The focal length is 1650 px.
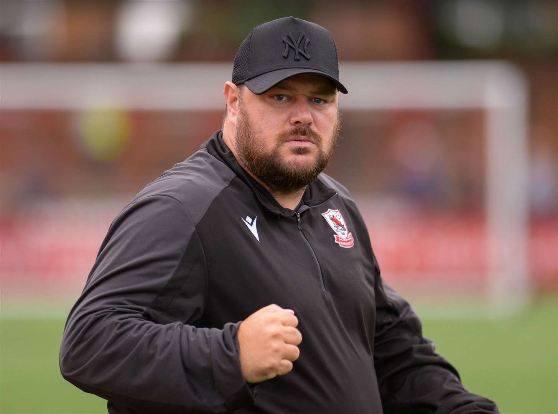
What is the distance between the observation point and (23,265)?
981 inches

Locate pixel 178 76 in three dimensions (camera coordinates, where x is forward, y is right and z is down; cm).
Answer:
(2719, -166, -215)

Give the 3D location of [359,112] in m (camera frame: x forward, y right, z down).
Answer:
(27.94, 1.37, -1.60)

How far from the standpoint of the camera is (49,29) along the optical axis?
152 ft

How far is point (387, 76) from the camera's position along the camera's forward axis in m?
27.8

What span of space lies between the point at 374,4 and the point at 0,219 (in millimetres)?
24984

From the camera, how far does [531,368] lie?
1683 centimetres

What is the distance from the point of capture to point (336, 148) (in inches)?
1040

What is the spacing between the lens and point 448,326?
22.1m

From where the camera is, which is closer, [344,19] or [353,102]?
[353,102]

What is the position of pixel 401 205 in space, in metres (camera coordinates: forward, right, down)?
(26.03, 1.94, -0.02)

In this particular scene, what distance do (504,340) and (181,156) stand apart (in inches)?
337

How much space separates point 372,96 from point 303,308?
2300 centimetres

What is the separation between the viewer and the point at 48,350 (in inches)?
738

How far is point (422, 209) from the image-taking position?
2589cm

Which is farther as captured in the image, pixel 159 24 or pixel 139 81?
pixel 159 24

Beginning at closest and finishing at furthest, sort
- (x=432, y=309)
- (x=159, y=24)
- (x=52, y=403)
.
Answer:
(x=52, y=403), (x=432, y=309), (x=159, y=24)

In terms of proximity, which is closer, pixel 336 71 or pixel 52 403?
pixel 336 71

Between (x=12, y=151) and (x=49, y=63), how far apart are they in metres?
16.5

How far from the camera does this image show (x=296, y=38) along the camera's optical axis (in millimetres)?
5000

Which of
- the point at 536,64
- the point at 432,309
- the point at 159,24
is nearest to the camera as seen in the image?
the point at 432,309

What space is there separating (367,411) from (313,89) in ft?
3.35

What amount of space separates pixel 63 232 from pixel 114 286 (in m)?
20.9
